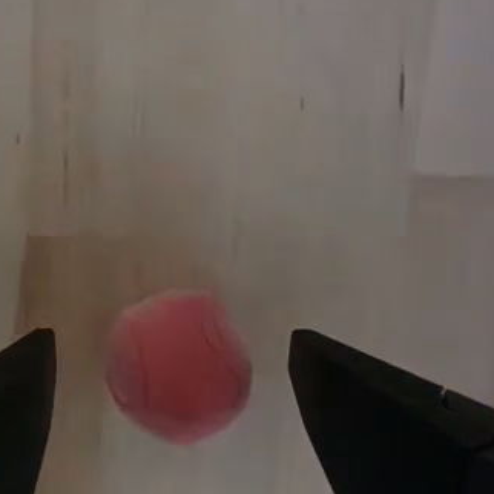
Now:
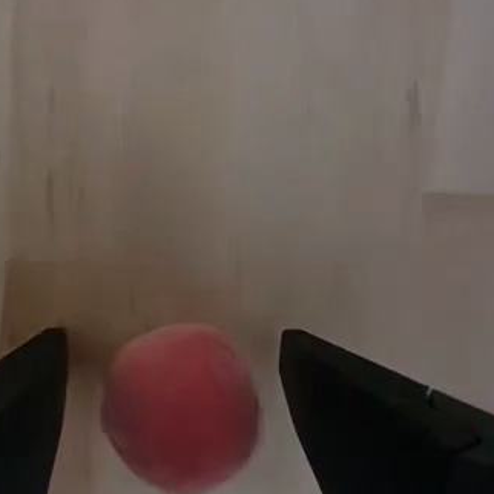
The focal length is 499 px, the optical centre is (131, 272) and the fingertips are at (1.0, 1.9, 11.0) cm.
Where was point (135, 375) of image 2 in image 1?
[141, 337]
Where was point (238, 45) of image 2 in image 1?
[239, 44]
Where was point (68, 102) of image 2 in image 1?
[82, 91]
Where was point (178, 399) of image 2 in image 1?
[180, 357]
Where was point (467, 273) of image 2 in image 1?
[451, 251]
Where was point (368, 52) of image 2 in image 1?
[359, 50]
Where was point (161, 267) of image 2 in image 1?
[165, 244]
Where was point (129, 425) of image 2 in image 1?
[130, 383]
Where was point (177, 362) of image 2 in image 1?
[178, 325]
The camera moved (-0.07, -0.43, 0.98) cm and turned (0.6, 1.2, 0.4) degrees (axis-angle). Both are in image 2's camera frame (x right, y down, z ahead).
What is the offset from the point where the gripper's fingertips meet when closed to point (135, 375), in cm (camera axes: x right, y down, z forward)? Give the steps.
In image 1: (141, 337)
Lens distortion: small
Corrected for the turn = (141, 337) rotated by (-0.6, -1.2, -0.4) degrees = (131, 342)
Parallax in y = 342 − 375 = -33 px
Pixels from centre = 342 − 272 = 70 px
Depth = (focal length × move down − pixels from centre × move ahead) ÷ parallax = (499 × (-0.43) − 70 × 0.98) ÷ (-33) = (-214.57 − 68.6) ÷ (-33) = -283.17 ÷ (-33) = 8.6 cm
Right of the camera = (x − centre x) × depth ÷ focal length = (135 − 131) × 8.6 ÷ 499 = 0.1 cm
Down from the camera = (y − centre y) × depth ÷ focal length = (375 − 272) × 8.6 ÷ 499 = 1.8 cm
Offset = (right, down, depth) − fingertips = (0.1, 1.8, 8.6) − (1.0, 1.9, 11.0) = (-0.9, -0.1, -2.4) cm
Between the fingers? yes
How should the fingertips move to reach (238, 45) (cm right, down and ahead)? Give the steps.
In image 1: (239, 44)
Lens distortion: small
Corrected for the turn = (239, 44) rotated by (-0.6, -1.2, -0.4) degrees = (226, 51)
Parallax in x = 226 − 238 = -12 px
Pixels from centre = 226 − 131 = 95 px
Depth = (focal length × move right − pixels from centre × move ahead) ÷ parallax = (499 × (-0.07) − 95 × 0.98) ÷ (-12) = (-34.93 − 93.1) ÷ (-12) = -128.03 ÷ (-12) = 10.7 cm
Right of the camera = (x − centre x) × depth ÷ focal length = (238 − 131) × 10.7 ÷ 499 = 2.3 cm
Down from the camera = (y − centre y) × depth ÷ focal length = (45 − 272) × 10.7 ÷ 499 = -4.9 cm
Offset = (right, down, depth) − fingertips = (2.3, -4.9, 10.7) − (1.0, 1.9, 11.0) = (1.3, -6.8, -0.3) cm
Between the fingers? no
